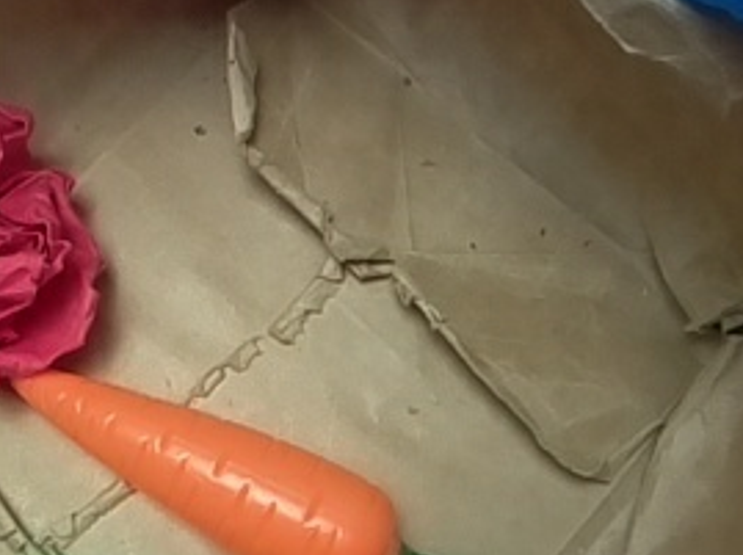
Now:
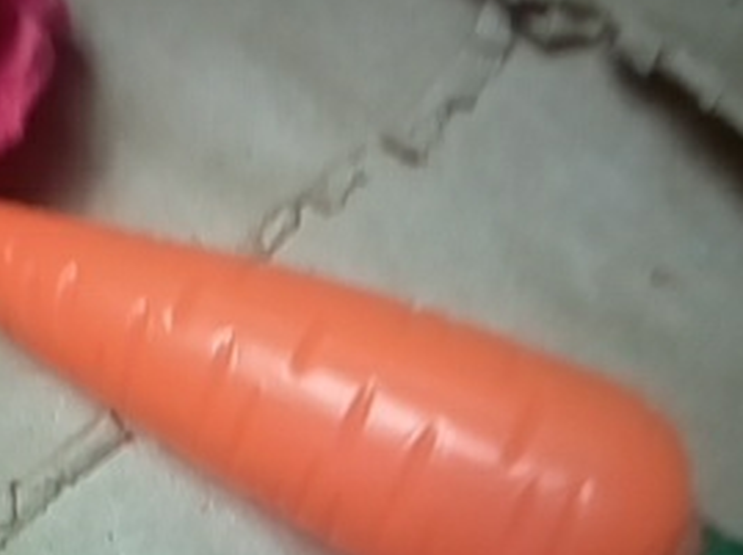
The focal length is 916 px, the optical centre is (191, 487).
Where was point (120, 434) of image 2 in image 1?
[129, 490]
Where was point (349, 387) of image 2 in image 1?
[239, 482]
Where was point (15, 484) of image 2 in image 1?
[74, 514]
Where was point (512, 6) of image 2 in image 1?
[341, 262]
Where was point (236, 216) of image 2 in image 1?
[190, 373]
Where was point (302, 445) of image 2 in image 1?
[217, 508]
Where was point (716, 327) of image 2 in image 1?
[439, 438]
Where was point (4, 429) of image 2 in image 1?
[67, 484]
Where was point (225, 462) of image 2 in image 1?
[182, 512]
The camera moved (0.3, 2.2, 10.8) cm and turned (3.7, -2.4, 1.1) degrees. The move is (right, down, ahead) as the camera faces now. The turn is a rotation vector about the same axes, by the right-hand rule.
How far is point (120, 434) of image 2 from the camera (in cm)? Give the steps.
Match in image 1: (129, 490)
Lens distortion: small
Corrected for the turn = (129, 490) rotated by (-3.7, 2.4, -1.1) degrees = (168, 550)
Parallax in y = 550 - 434 = 116 px
Pixels from centre = 550 - 487 = 63 px
Depth = (focal length * move down - pixels from centre * move ahead) / parallax = (916 * 2.2 - 63 * 10.8) / 116 = (2015.2 - 680.4) / 116 = 1334.8 / 116 = 11.5 cm
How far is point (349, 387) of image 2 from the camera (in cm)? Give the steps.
Match in image 1: (239, 482)
Lens distortion: small
Corrected for the turn = (239, 482) rotated by (-3.7, 2.4, -1.1) degrees = (278, 540)
Parallax in y = 540 - 387 = 153 px
Pixels from centre = 540 - 487 = 53 px
Depth = (focal length * move down - pixels from centre * move ahead) / parallax = (916 * 2.2 - 53 * 10.8) / 153 = (2015.2 - 572.4) / 153 = 1442.8 / 153 = 9.4 cm
